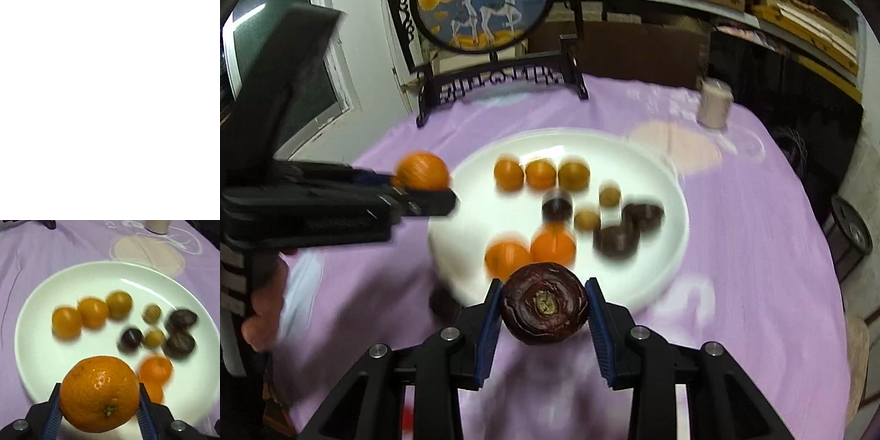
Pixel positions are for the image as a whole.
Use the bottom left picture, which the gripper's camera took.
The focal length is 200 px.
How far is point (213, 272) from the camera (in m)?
0.374
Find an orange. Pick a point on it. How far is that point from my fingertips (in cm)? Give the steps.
Where the fingertips would meet: at (98, 389), depth ≈ 13.1 cm
Orange: at (101, 394), depth ≈ 9.0 cm
Forward = object depth − fingertip depth = 9.0 − 13.1 = -4.1 cm
Right of the fingertips ≈ 0.1 cm
Down from the fingertips ≈ -0.8 cm
Total distance = √(forward² + right² + down²) = √((-4.1)² + 0.1² + (-0.8)²) = 4.2 cm
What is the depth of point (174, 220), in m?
0.519
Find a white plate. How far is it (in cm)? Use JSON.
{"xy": [40, 312], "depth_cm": 24.1}
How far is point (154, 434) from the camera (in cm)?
7.5
